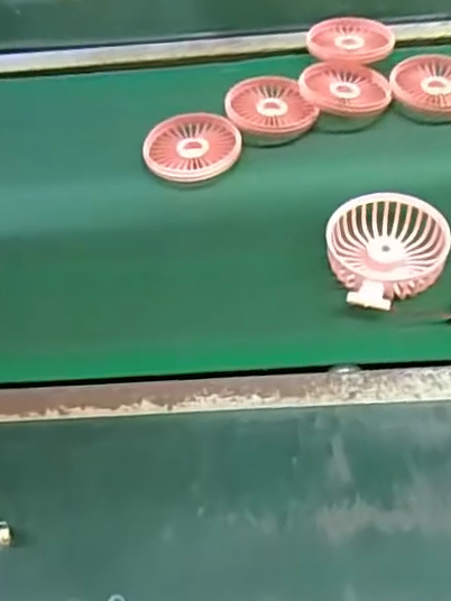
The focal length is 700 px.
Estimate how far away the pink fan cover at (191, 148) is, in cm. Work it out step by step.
Edges: (141, 149), (242, 149)
Actual span ≈ 9.2 cm
Apparent span = 242 − 141 = 101 px
Distance from the camera = focal length × actual span ÷ apparent span = 700 × 9.2 ÷ 101 = 63.8 cm
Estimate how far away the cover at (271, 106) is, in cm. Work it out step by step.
Edges: (224, 109), (318, 109)
Actual span ≈ 8.9 cm
Apparent span = 318 − 224 = 94 px
Distance from the camera = focal length × actual span ÷ apparent span = 700 × 8.9 ÷ 94 = 66.3 cm
